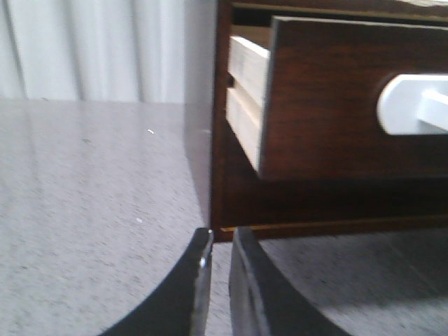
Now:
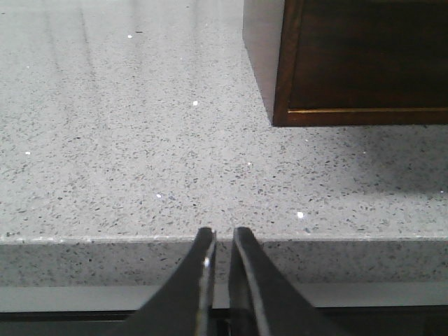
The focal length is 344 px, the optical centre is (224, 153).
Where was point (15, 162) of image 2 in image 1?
out of view
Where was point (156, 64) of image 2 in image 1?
[103, 176]
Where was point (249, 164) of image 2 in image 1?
hidden
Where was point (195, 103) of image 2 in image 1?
[139, 220]
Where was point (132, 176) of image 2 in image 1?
[77, 308]
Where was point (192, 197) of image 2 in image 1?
hidden
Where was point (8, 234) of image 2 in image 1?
out of view
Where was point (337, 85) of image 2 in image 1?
[261, 207]
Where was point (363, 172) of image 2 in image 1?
hidden
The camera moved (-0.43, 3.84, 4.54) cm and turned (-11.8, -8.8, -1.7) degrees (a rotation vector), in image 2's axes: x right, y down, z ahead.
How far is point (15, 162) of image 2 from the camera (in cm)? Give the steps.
Match in image 1: out of view, so can't triangulate
Depth ≈ 24.4 cm
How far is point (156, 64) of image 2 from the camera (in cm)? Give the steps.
Match in image 1: (103, 176)
Lens distortion: small
Corrected for the turn = (103, 176) rotated by (11.8, 8.8, 1.7) degrees = (160, 102)
Parallax in y = 102 − 64 = 38 px
Pixels from centre = 102 − 153 = -51 px
Depth = (focal length × move down − pixels from centre × move ahead) / parallax = (344 × 3.84 − (-51) × 4.54) / 38 = (1320.96 − (-231.54)) / 38 = 1552.5 / 38 = 40.9 cm
